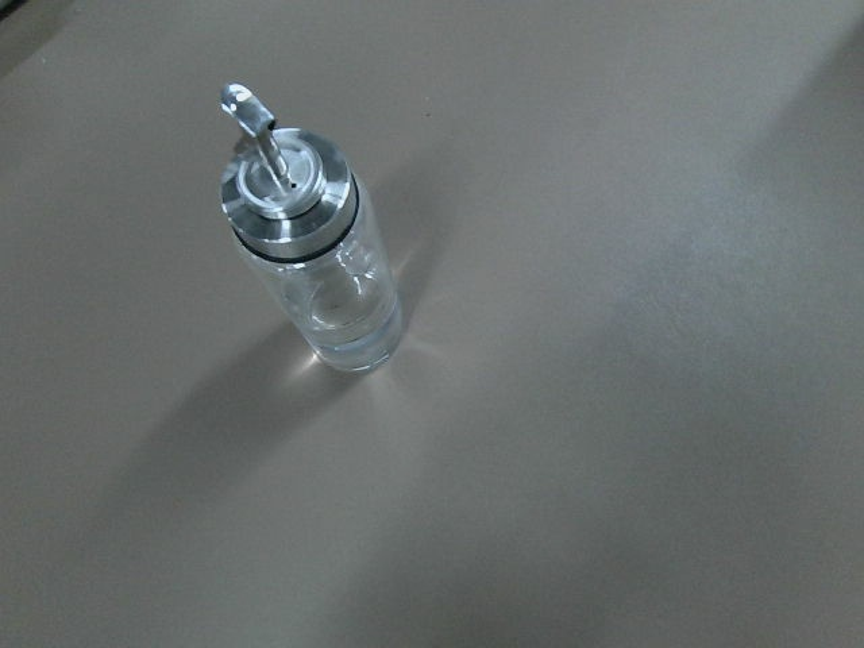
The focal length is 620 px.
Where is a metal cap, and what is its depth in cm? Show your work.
Location: (289, 195)
Opposite edges: (223, 173), (350, 173)
Apparent size = 350 − 223 = 127 px
Real size ≈ 4.9 cm
Depth = focal length × real size / apparent size = 620 × 4.9 / 127 = 23.9 cm
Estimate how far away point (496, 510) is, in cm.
35.5
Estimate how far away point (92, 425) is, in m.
0.382
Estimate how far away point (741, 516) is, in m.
0.348
